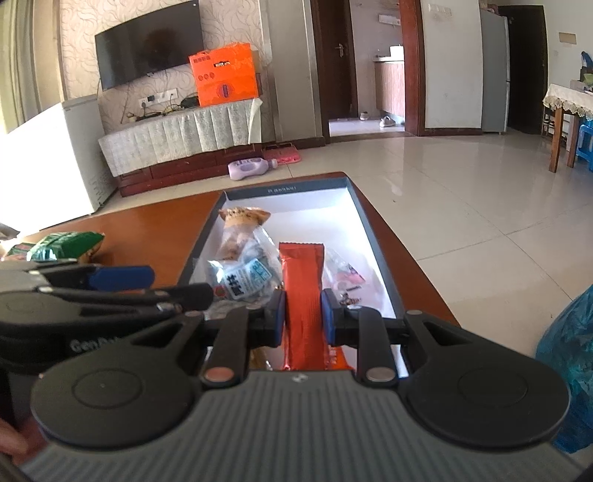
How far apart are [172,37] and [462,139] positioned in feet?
9.115

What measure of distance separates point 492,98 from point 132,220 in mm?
3484

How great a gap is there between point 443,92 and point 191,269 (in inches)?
112.80

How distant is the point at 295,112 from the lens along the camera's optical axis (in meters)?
2.117

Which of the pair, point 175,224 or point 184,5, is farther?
point 184,5

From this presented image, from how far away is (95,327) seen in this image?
0.077m

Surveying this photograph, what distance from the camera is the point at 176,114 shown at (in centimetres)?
164.3

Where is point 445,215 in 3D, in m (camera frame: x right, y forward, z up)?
(0.686, 1.192, 0.050)

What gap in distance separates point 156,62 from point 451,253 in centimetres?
230.6

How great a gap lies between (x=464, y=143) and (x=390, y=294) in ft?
8.613

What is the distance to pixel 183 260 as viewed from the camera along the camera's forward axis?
309mm

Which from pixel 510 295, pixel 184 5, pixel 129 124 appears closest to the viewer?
pixel 510 295

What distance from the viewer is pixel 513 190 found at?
1.360 m

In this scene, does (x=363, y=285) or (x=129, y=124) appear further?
(x=129, y=124)

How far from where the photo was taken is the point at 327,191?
14.32 inches

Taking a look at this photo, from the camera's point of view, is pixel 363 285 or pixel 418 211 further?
pixel 418 211

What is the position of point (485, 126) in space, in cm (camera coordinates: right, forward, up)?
(214.2, 253.5, 116.4)

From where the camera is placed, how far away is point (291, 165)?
6.304 ft

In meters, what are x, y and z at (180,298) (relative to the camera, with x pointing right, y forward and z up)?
(-0.069, 0.142, -0.041)

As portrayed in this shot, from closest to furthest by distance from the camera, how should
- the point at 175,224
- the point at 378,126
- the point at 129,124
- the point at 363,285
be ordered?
the point at 363,285 → the point at 175,224 → the point at 129,124 → the point at 378,126

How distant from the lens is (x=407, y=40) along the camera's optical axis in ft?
6.786

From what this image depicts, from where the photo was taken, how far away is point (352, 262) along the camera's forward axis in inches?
9.93

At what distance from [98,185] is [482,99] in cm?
380.0
